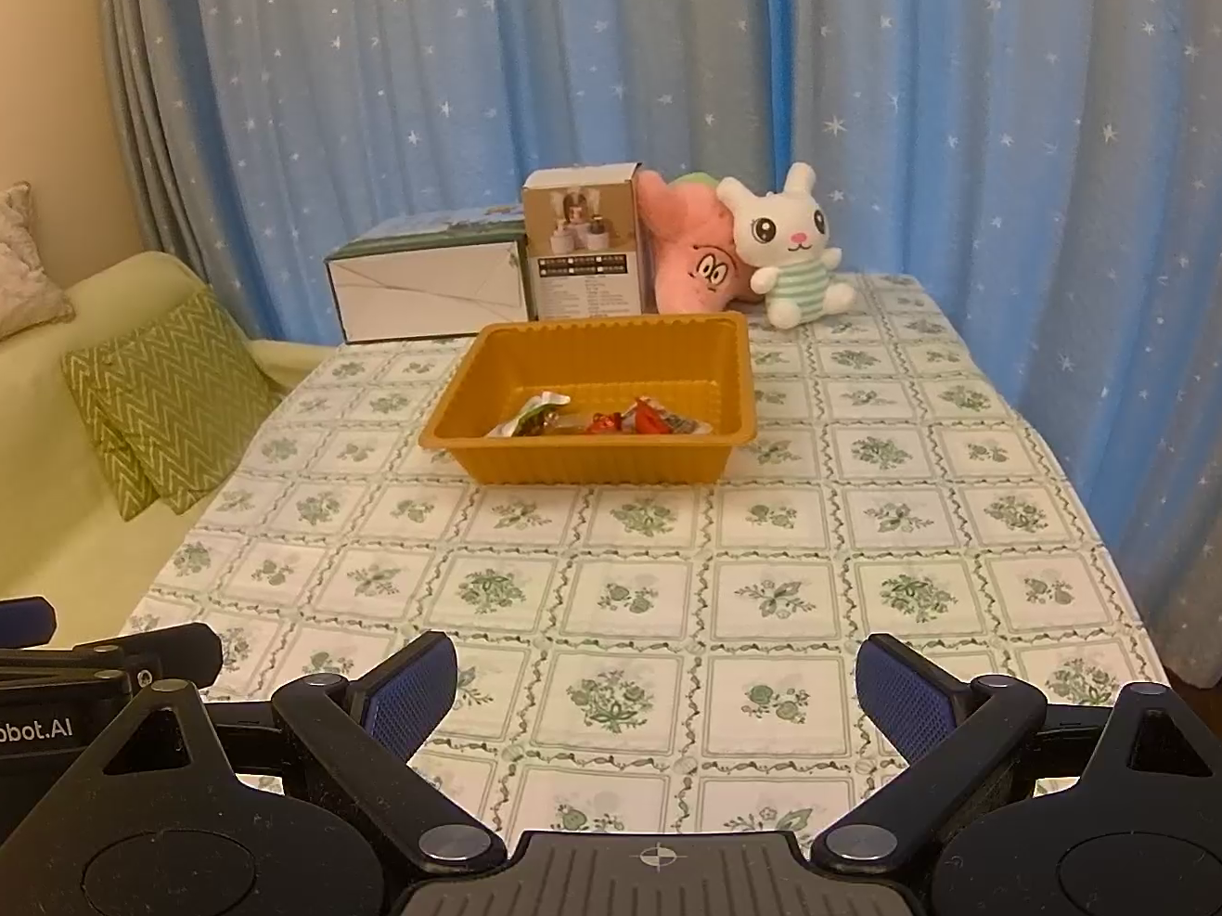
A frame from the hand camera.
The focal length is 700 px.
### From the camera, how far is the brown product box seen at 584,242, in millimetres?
Somewhere near 799 mm.

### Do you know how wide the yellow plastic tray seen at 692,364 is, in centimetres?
Close to 27 cm.

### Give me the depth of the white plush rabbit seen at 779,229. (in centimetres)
Roughly 75 cm.

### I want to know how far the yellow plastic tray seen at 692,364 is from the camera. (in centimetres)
70 cm from the camera.

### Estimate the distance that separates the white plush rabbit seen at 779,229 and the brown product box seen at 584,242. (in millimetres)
Somewhere around 233 mm.

